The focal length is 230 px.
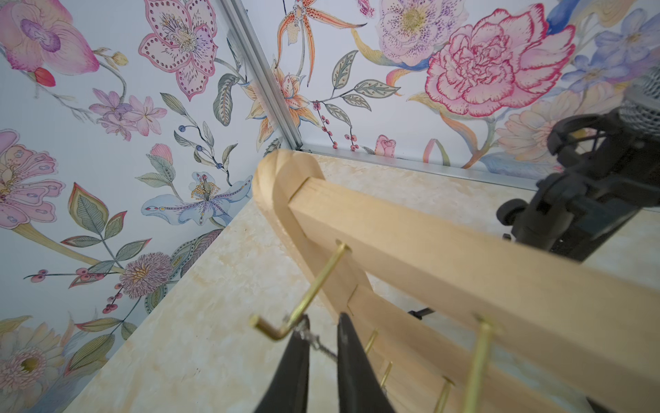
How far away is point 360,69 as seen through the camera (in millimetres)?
409

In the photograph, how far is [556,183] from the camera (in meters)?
0.131

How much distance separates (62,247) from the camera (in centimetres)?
36.5

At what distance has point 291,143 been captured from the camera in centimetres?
65.3

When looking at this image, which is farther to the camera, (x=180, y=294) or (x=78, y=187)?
(x=180, y=294)

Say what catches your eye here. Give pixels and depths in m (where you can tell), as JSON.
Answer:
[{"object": "thin silver chain necklace", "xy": [323, 350]}, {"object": "pale wooden jewelry display stand", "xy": [429, 243], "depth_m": 0.056}]

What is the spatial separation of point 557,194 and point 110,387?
0.588m

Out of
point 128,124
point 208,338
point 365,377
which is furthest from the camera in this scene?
point 128,124

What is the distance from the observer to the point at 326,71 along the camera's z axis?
0.456 meters

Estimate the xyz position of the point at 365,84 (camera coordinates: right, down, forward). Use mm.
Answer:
(79, -194, 424)

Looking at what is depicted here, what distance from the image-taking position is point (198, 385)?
32.1cm

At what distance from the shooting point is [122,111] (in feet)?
1.262

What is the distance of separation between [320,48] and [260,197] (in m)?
0.436

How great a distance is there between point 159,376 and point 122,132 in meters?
0.368

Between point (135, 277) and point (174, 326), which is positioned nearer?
point (174, 326)

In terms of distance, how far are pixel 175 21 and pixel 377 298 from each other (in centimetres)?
53.5

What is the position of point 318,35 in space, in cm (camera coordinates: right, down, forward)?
(-0.6, -27.2, 41.4)

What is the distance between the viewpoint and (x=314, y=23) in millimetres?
405
